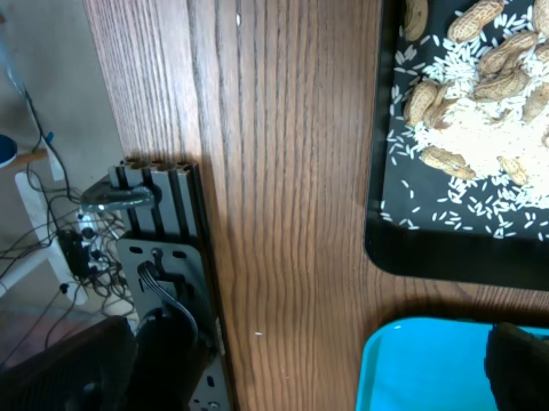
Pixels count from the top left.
**I need the offset from my fingertips to the teal tray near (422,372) along my own left/right, up/down and forward/back axes. A rough figure will do. Reply in plain English.**
97 millimeters right, 199 millimeters down and 154 millimeters forward from the fingertips.

